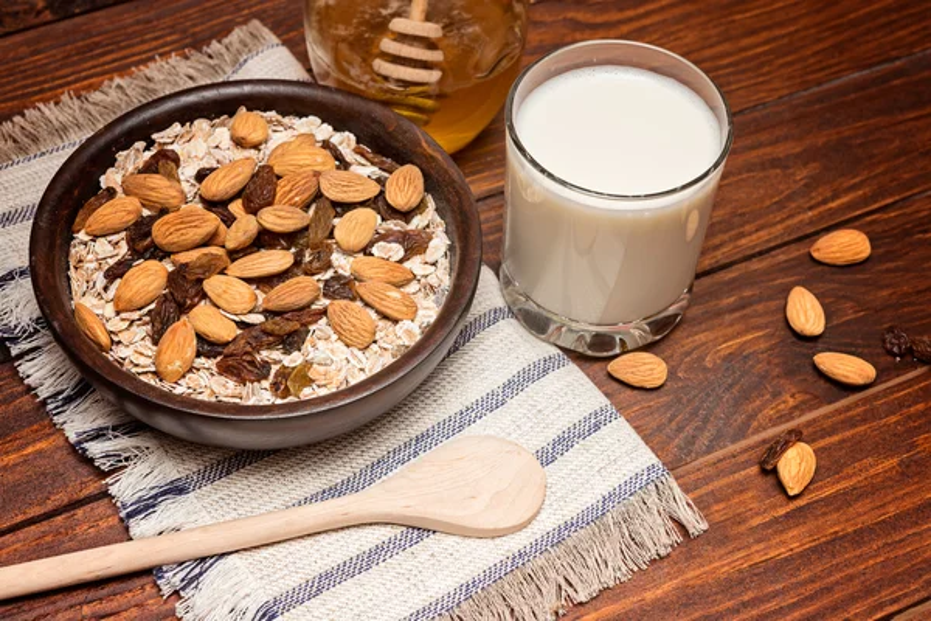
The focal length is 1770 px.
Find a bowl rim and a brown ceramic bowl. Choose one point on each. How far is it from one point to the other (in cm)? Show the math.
Bowl rim: at (231, 409), depth ≈ 58.6 cm
Brown ceramic bowl: at (256, 416), depth ≈ 58.3 cm
Difference in the image plane ≈ 0.9 cm
Depth difference = 58.6 − 58.3 = 0.3 cm
Total distance = √(difference in the image plane² + depth difference²) = √(0.9² + 0.3²) = 0.9 cm
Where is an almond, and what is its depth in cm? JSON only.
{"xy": [300, 157], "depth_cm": 66.4}
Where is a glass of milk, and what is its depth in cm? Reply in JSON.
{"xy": [607, 193], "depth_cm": 61.6}
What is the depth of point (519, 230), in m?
0.66
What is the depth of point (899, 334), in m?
0.68
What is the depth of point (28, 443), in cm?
63.9
